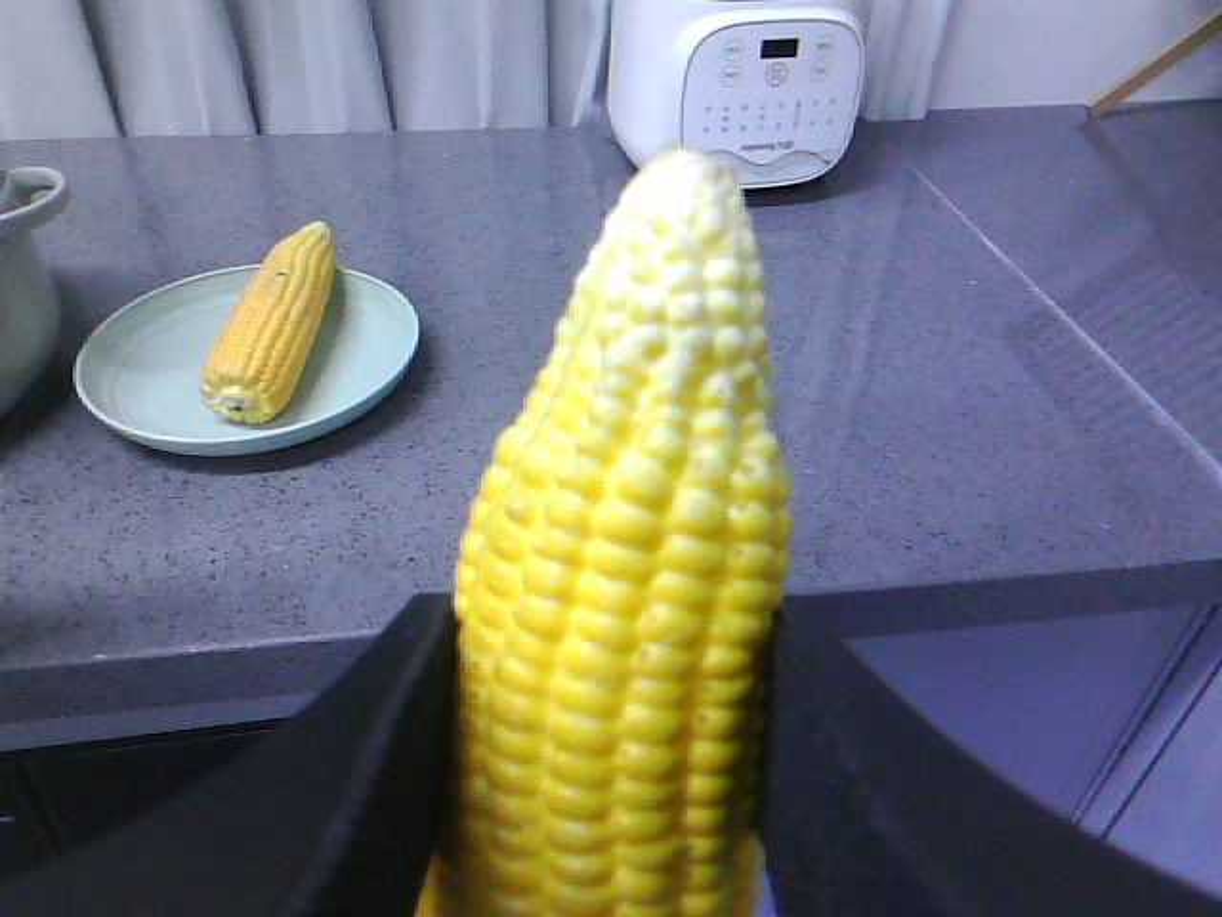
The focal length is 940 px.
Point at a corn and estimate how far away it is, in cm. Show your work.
Pixel: (264, 342)
Endpoints: (235, 304), (315, 336)
Apparent size = sqrt((315 - 235)**2 + (336 - 304)**2) = 86 px
Actual size ~ 5.1 cm
Depth = focal length * actual size / apparent size = 940 * 5.1 / 86 = 55.7 cm
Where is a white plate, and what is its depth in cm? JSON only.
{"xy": [138, 367], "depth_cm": 59.2}
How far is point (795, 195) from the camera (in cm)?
84.3
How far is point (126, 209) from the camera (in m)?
0.778
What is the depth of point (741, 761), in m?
0.106
